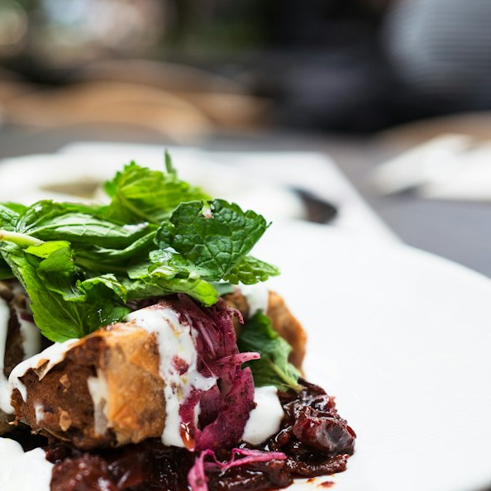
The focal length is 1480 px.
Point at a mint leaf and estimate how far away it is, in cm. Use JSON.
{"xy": [216, 240], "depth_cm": 43.5}
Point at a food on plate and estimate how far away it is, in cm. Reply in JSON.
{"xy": [98, 354], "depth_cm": 40.2}
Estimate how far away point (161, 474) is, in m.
0.41
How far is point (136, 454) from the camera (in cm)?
40.3
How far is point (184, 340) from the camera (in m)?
0.42
